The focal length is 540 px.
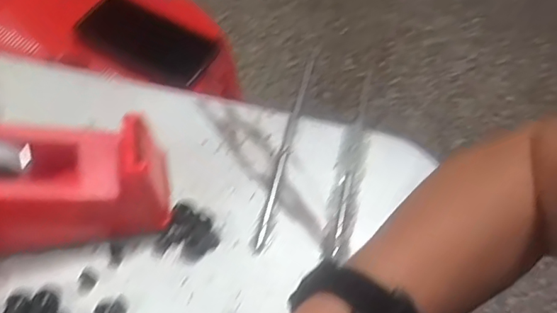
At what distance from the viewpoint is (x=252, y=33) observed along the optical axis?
1533 millimetres

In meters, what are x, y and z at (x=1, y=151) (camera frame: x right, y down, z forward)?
(-0.157, -0.003, 0.309)

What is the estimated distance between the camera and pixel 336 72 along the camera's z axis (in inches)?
55.19

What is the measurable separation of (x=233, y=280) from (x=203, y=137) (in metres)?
0.115

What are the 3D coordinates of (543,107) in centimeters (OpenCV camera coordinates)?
(67.5, -12.4, 138.6)

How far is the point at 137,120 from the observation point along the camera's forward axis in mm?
335

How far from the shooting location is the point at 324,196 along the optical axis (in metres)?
0.385

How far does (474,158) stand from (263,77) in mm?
1051

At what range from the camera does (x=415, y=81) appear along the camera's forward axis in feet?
4.482

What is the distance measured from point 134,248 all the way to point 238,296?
77mm

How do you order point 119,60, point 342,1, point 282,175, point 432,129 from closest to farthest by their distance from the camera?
point 282,175 → point 119,60 → point 432,129 → point 342,1

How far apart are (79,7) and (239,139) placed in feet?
1.159

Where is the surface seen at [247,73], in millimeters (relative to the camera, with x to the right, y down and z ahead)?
(-74, -200, 1308)

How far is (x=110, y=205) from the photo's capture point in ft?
1.109

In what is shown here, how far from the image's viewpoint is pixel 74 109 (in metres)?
0.418

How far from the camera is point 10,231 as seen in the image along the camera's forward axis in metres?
0.332

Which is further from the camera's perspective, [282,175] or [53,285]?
[282,175]

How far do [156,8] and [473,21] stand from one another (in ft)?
3.645

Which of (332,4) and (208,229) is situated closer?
(208,229)

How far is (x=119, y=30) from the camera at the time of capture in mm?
638

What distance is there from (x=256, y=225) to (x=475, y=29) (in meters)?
1.329

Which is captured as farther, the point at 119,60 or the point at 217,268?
the point at 119,60

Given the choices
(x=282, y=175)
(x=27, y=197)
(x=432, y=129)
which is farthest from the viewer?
(x=432, y=129)
